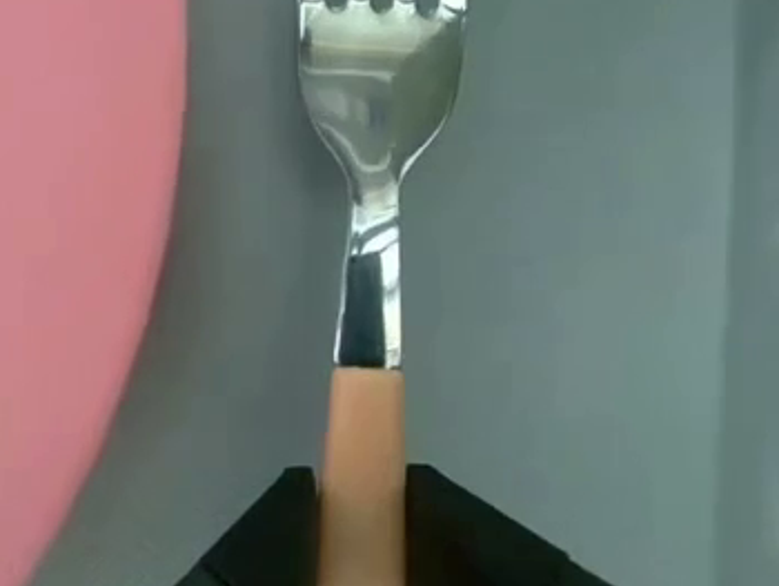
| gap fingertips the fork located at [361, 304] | 2.8 cm |
